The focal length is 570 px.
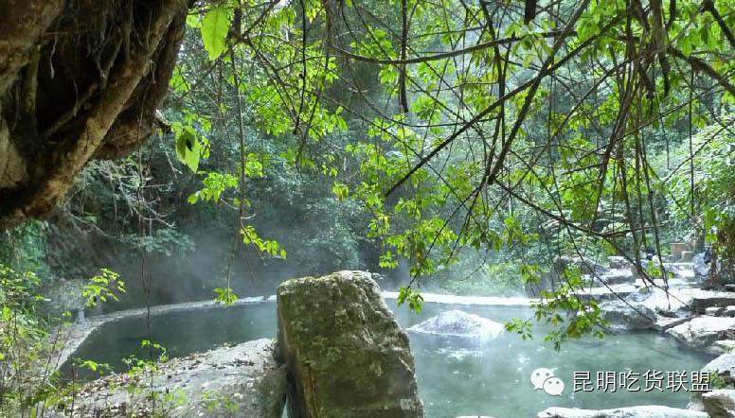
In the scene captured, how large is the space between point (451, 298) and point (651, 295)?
4.79 meters

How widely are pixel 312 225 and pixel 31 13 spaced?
14.9 meters

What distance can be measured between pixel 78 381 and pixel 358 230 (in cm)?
1197

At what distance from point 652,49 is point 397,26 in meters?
8.08

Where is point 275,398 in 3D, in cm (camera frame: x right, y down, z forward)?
(-83, 170, 511)

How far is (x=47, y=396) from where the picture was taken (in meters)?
3.38

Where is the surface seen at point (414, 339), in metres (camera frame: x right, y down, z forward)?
(0.86, 2.40, 10.50)

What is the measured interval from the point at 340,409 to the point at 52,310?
21.8 ft

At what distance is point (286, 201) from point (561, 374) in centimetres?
915

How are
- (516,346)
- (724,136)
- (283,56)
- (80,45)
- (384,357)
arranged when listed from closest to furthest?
1. (80,45)
2. (283,56)
3. (384,357)
4. (724,136)
5. (516,346)

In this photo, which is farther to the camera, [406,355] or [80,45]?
[406,355]

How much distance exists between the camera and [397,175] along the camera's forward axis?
12.1ft

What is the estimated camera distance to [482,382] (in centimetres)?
820

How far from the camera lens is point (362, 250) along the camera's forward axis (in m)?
16.9

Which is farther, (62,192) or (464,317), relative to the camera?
(464,317)

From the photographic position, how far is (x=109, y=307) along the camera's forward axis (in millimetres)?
11984

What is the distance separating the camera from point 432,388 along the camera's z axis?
796 cm

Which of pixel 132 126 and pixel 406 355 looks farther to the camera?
pixel 406 355

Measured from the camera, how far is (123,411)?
439 cm

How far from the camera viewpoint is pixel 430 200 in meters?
3.46

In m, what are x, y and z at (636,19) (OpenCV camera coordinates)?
(0.97, -0.69, 2.07)

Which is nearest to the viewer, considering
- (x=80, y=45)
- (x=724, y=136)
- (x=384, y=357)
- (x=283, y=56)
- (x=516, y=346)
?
(x=80, y=45)

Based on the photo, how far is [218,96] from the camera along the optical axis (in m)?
2.24
